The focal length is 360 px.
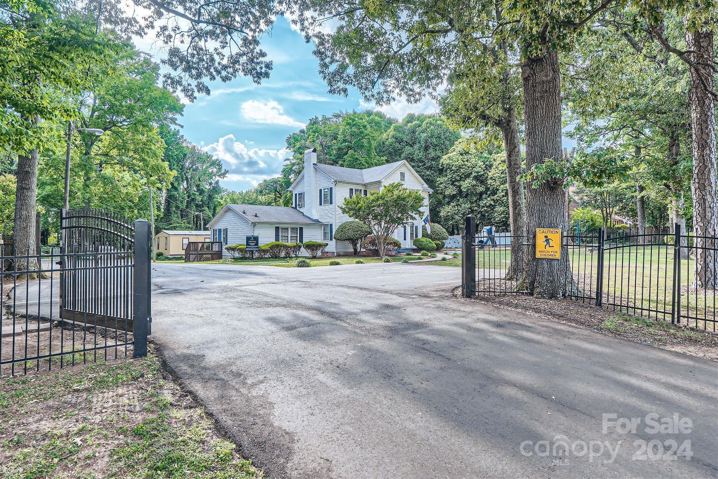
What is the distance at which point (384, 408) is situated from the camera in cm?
325

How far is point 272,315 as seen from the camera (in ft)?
22.4

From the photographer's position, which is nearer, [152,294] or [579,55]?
[152,294]

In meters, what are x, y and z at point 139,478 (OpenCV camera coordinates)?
(-1.42, 1.54, 2.30)

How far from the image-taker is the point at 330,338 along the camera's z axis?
5332 mm

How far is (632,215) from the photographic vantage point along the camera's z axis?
40.6 m

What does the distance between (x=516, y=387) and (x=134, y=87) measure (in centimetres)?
2599

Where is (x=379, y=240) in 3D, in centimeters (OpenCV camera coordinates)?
(146, 4, 2486)

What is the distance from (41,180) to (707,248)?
30.4 metres

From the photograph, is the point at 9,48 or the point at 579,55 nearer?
the point at 9,48

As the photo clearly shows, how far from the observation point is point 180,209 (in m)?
51.9

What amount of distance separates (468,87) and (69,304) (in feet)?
35.8

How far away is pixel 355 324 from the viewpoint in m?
6.14

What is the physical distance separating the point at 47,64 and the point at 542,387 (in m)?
11.9

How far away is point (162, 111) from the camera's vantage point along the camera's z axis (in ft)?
79.2

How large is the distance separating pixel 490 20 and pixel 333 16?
4.38m

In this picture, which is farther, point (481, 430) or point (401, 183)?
point (401, 183)

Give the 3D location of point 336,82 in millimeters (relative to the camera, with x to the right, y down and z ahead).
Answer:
(-743, -5100, 11523)

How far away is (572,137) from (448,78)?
10242mm

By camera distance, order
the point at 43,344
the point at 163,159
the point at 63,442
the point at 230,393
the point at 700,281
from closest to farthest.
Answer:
the point at 63,442 → the point at 230,393 → the point at 43,344 → the point at 700,281 → the point at 163,159

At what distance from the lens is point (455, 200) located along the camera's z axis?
41.1 m

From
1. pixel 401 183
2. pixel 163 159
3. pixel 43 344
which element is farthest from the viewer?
pixel 163 159

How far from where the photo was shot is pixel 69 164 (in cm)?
1744
